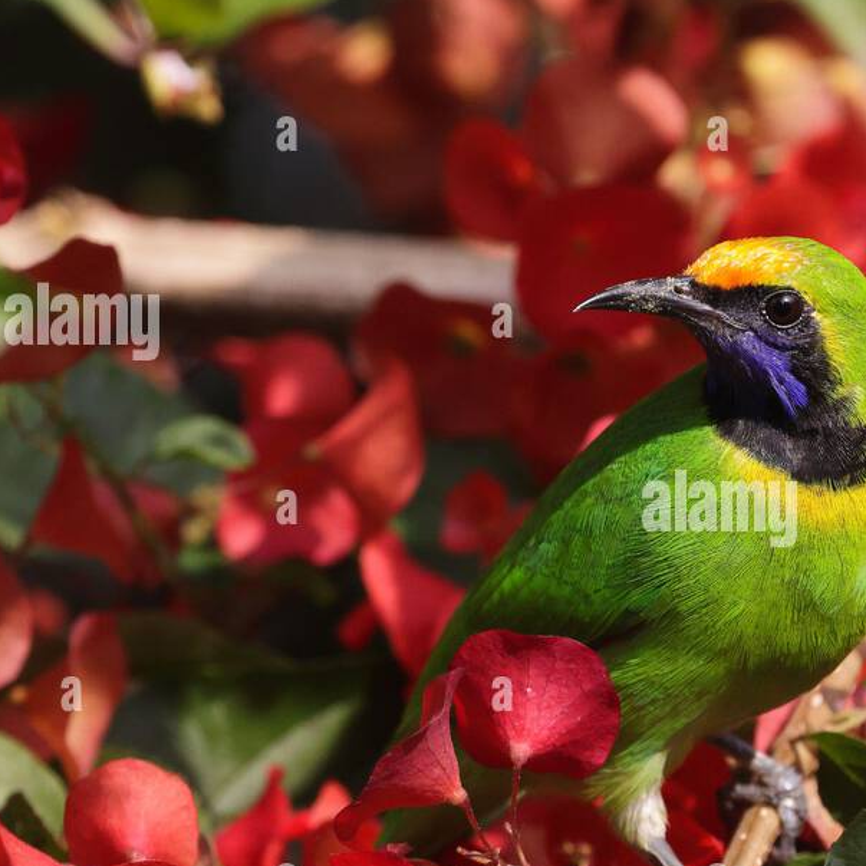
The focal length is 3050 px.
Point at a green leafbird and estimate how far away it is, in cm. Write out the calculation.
Location: (721, 519)
Edges: (595, 794), (835, 254)
Apparent size = √((835 − 595)² + (794 − 254)²) = 591 px
Actual size ≈ 9.8 cm
Depth = focal length × actual size / apparent size = 3050 × 9.8 / 591 = 50.6 cm
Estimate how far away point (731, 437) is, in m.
0.514
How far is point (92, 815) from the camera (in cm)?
45.3
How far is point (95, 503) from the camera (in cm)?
53.7
